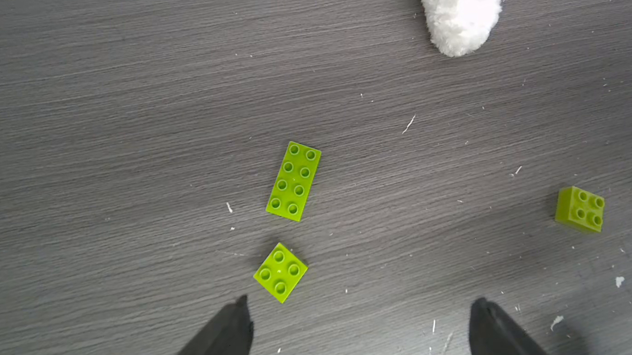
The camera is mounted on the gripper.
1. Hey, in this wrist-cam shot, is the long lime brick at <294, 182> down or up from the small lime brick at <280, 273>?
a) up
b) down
a
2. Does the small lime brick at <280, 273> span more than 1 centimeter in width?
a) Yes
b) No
a
